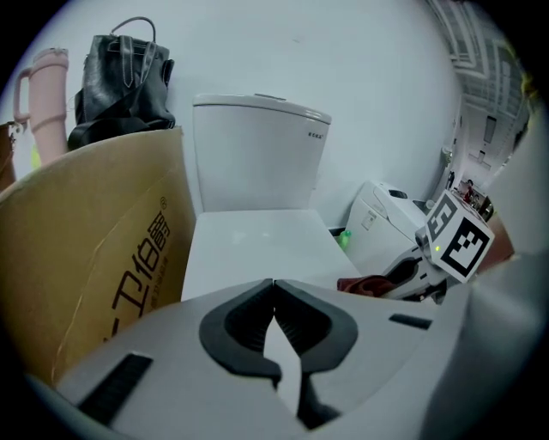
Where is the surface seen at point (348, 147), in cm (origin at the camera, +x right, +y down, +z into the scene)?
(38.7, -37.1, 57.1)

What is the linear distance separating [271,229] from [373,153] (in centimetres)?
79.2

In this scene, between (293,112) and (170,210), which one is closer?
(293,112)

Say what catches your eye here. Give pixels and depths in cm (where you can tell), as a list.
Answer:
- rectangular tank [256,145]: 29.1 cm
- pink tumbler [48,103]
- black leather-like bag [119,77]
- large cardboard box [93,231]

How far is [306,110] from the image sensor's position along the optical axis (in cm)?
26.2

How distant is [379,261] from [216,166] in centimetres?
84.6

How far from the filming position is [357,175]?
690 mm

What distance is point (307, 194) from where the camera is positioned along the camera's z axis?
42.0cm

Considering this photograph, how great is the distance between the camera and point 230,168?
308mm

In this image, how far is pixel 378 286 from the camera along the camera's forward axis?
0.163 meters

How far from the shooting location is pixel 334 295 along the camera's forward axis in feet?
0.241

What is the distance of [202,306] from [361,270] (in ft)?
2.886

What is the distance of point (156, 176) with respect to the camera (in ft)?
0.805

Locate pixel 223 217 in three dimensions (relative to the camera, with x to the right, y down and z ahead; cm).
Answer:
(-13.0, -0.2, 31.6)

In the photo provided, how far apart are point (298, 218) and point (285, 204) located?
0.250ft

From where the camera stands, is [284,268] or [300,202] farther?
[300,202]

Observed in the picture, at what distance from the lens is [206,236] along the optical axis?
0.268 metres

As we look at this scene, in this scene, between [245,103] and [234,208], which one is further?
[234,208]
